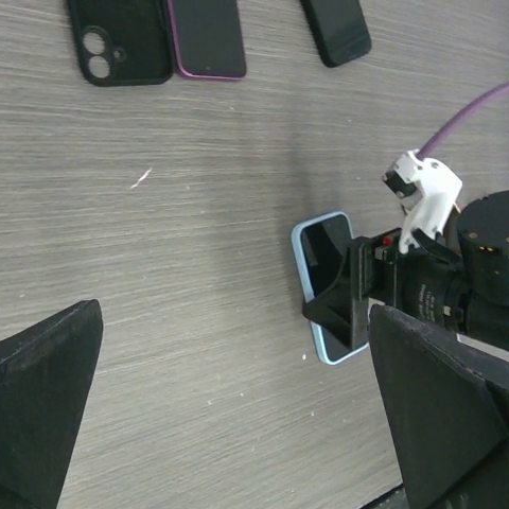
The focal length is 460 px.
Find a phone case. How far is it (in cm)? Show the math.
Location: (127, 21)
Edges: (75, 42), (169, 42)
Size in pixels = 169 - 75 = 94 px
Actual size ≈ 7.6 cm
Depth = focal length × actual size / size in pixels = 460 × 7.6 / 94 = 37.2 cm
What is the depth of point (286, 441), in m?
0.457
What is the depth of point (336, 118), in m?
0.496
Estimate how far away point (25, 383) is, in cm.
9.7
